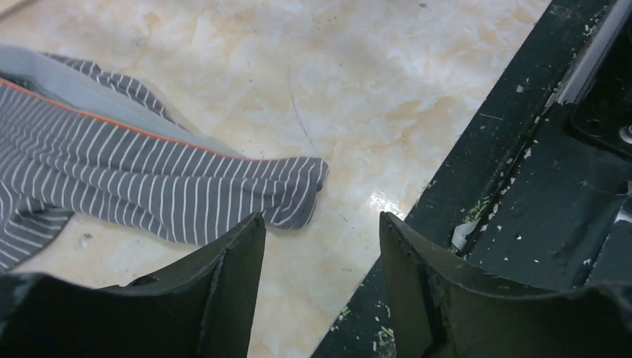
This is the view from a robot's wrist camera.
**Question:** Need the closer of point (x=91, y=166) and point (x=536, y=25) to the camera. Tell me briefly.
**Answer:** Closer: point (x=91, y=166)

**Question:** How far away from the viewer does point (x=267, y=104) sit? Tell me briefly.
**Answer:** 24.7 cm, roughly.

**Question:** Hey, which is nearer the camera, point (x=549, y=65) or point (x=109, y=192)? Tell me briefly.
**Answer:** Point (x=109, y=192) sits closer.

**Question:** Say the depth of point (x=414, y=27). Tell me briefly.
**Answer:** It's about 26.5 cm away.

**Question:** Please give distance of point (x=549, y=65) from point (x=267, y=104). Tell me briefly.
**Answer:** Around 23.5 cm.

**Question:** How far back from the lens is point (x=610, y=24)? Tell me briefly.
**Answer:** Estimated at 25.3 cm.

